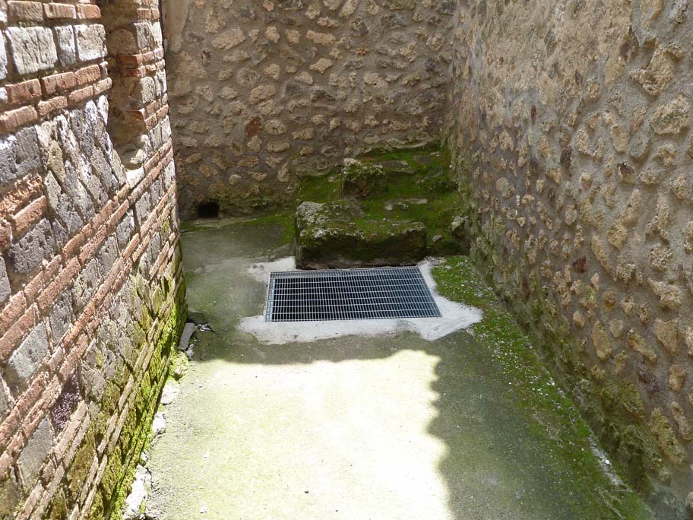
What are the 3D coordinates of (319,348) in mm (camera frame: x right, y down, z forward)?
(-165, 543, 3602)

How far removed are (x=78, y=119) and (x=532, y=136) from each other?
2.49 meters

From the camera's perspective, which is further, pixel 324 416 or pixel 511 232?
pixel 511 232

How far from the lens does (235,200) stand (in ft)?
19.1

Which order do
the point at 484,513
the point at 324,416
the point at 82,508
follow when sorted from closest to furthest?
1. the point at 82,508
2. the point at 484,513
3. the point at 324,416

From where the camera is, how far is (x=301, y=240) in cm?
472

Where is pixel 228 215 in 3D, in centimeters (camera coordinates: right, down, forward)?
(-117, -44, 587)

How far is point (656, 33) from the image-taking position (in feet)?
7.52

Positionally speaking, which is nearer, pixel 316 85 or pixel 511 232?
pixel 511 232

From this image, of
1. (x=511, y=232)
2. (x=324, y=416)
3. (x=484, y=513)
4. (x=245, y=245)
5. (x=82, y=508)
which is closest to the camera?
(x=82, y=508)

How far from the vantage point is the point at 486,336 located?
145 inches

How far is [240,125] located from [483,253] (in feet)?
8.54

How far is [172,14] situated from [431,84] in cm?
237

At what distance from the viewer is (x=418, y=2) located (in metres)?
5.26

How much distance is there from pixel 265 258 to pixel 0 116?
348cm

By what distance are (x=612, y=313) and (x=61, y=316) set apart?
87.6 inches

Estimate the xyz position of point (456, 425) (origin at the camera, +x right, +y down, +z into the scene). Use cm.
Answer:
(54, 81, 287)

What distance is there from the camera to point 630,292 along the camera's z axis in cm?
248

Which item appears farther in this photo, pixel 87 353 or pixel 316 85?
pixel 316 85

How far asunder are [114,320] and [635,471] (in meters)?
2.24

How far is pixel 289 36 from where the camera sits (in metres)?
5.29

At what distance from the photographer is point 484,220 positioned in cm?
443

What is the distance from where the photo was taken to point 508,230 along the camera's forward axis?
3.90m
